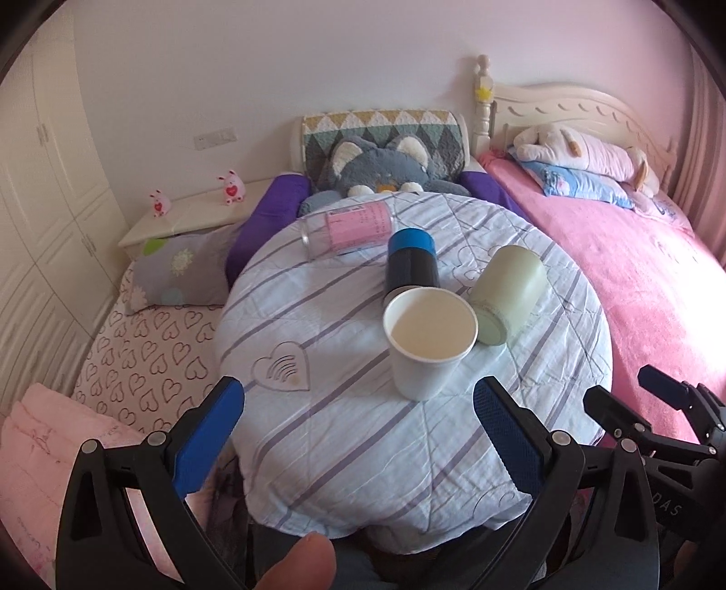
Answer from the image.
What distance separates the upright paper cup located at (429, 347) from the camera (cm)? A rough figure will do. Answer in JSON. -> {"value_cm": 20}
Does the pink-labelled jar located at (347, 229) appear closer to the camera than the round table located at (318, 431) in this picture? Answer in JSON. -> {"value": false}
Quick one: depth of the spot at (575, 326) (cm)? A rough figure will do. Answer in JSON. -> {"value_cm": 28}
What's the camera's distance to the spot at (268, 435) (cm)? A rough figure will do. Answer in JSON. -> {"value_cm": 24}
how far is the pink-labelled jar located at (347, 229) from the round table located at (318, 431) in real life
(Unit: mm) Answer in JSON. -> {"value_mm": 261}
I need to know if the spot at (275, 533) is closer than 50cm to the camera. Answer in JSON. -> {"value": true}
